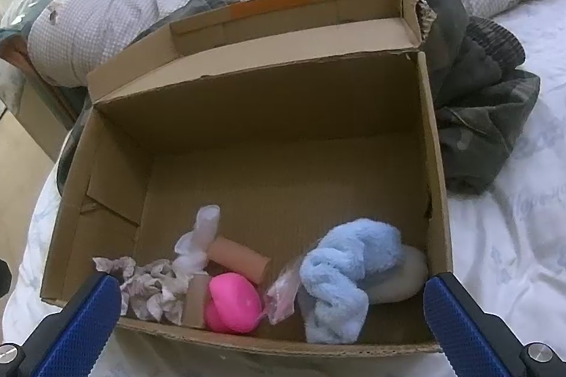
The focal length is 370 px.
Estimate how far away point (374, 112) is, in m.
0.284
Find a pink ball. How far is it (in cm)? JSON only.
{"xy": [231, 302], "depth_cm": 25.6}
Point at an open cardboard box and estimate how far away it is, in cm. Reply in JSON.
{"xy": [267, 92], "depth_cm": 27.6}
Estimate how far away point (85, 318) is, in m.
0.085
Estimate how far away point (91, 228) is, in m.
0.295
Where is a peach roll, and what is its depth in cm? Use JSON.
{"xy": [239, 256], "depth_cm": 30.0}
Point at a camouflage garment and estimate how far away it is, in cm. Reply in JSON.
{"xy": [475, 104], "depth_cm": 27.9}
